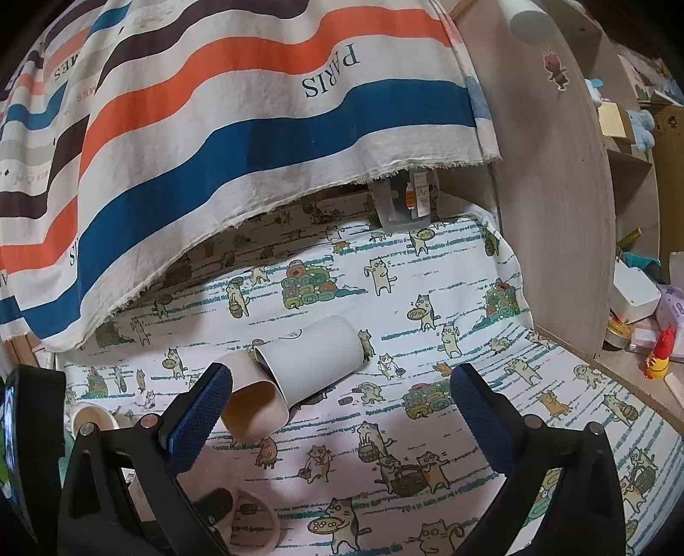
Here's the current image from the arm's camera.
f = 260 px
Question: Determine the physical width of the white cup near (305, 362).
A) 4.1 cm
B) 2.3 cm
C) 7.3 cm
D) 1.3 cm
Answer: C

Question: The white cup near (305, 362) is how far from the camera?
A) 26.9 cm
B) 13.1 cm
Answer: A

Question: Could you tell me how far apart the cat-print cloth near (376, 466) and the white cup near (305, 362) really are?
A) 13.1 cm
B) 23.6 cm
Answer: A

